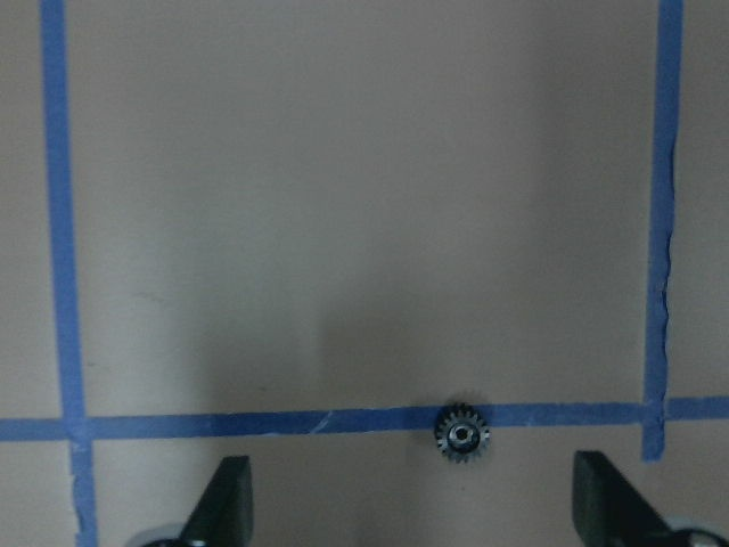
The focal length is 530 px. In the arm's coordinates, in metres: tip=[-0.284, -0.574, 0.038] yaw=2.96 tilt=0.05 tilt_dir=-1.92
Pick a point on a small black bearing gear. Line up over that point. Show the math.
Small black bearing gear: at (461, 433)
Where the gripper would land: (397, 403)
Error right in the image ≈ 0.026 m
Error up in the image ≈ -0.014 m
Image right, in the arm's axes = (cos(yaw), sin(yaw)) = (cos(2.96), sin(2.96)) = (-0.984, 0.181)
Image up, in the arm's axes = (-sin(yaw), cos(yaw)) = (-0.181, -0.984)
Move = error right × image right + error up × image up = 0.026 × (-0.984, 0.181) + (-0.014) × (-0.181, -0.984) = (-0.023, 0.018) m
New position = tip + move = (-0.284, -0.574) + (-0.023, 0.018) = (-0.307, -0.556) m
Distance to move = √((-0.023)² + 0.018²) = 0.029 m
Lined up to begin with (within 0.02 m)? 0.029 ≥ 0.02, so no
